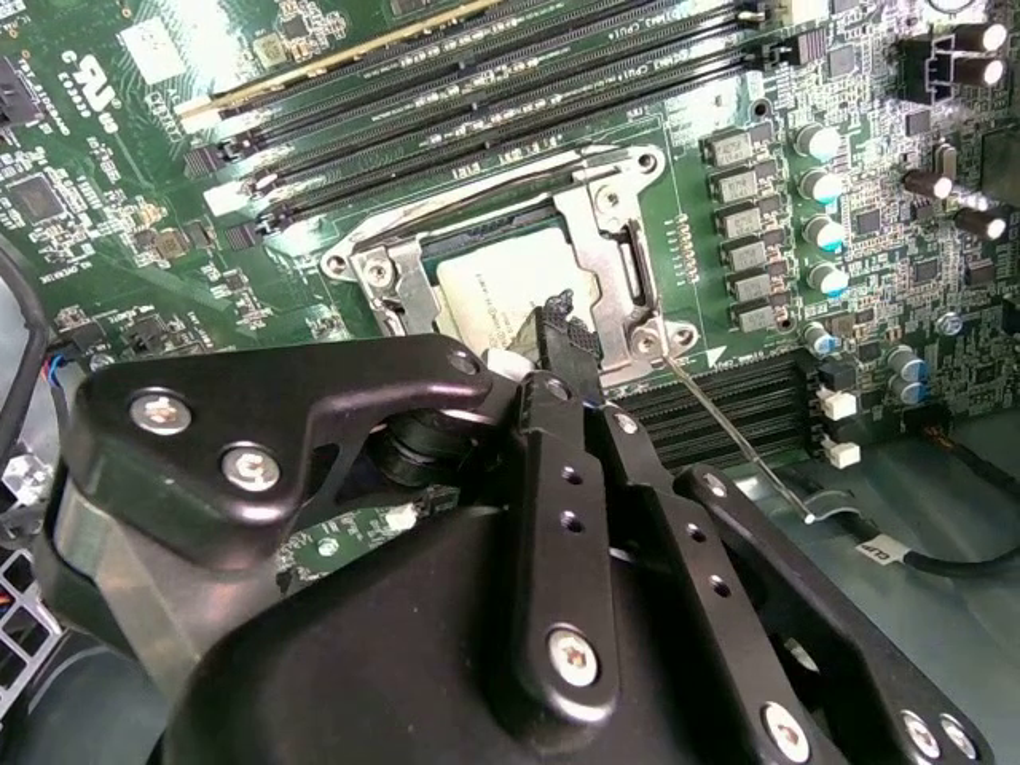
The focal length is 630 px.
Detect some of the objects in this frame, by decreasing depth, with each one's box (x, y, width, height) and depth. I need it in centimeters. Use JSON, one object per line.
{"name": "black RAM slot", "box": [617, 351, 201, 121], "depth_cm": 21.0}
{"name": "silver capacitor", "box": [889, 378, 39, 28], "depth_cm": 20.2}
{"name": "white plastic connector", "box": [822, 438, 40, 32], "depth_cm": 20.1}
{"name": "silver capacitor", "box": [886, 346, 42, 36], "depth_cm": 20.0}
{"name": "black cable", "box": [781, 467, 239, 112], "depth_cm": 19.8}
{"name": "silver capacitor", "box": [803, 322, 35, 37], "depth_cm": 19.3}
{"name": "white plastic connector", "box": [818, 387, 39, 34], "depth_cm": 19.1}
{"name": "green motherboard", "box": [0, 0, 1020, 462], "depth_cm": 18.0}
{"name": "black cylindrical capacitor", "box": [955, 209, 52, 32], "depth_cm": 17.4}
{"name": "black cylindrical capacitor", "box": [902, 169, 51, 30], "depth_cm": 16.9}
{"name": "silver capacitor", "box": [794, 123, 48, 40], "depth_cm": 16.5}
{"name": "black cylindrical capacitor", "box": [953, 57, 53, 29], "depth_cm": 15.4}
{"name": "black cylindrical capacitor", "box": [953, 22, 56, 31], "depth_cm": 14.9}

